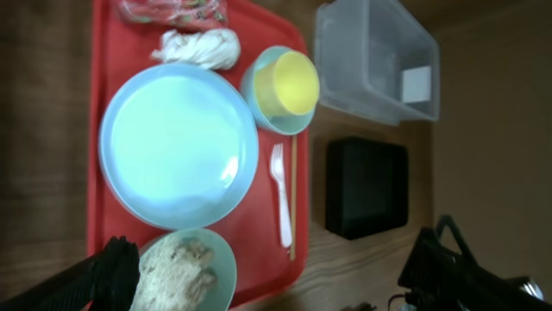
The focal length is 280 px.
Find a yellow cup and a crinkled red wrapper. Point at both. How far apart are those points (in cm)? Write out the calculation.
Yellow cup: at (286, 80), depth ≈ 32.6 cm
Crinkled red wrapper: at (194, 15), depth ≈ 32.9 cm
Offset across the image ≈ 13.4 cm
Depth offset = 32.9 − 32.6 = 0.3 cm
Total distance = √(offset across the image² + depth offset²) = √(13.4² + 0.3²) = 13.4 cm
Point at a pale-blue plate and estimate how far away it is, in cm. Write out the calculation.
Location: (178, 142)
Opposite edges: (174, 64), (183, 228)
Apparent size = √((183 − 174)² + (228 − 64)²) = 164 px
Actual size ≈ 17.9 cm
Distance = focal length × actual size ÷ apparent size = 280 × 17.9 ÷ 164 = 30.6 cm
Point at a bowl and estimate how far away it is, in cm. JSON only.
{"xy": [286, 124], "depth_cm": 38.5}
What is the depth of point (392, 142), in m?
0.687
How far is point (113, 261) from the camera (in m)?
0.081
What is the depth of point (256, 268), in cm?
39.7
